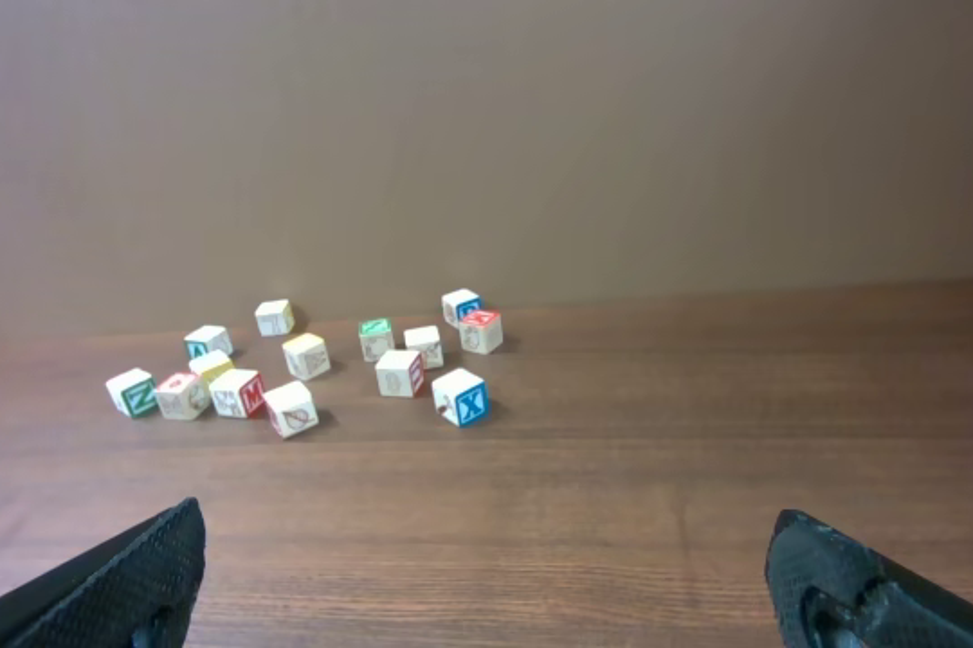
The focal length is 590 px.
Query: Considering the location of the block at x=458, y=387, what displacement along the camera's left/right, up/down and forward/back would the cube at x=402, y=362 need to reach it? Answer in centimeters. Count right and down and forward as positive. Answer in JSON.
Result: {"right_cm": 5.0, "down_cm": 1.6, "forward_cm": -4.9}
Query: Is the block at x=458, y=387 less than 3 centimeters wide from edge to edge? Answer in JSON.
Result: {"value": false}
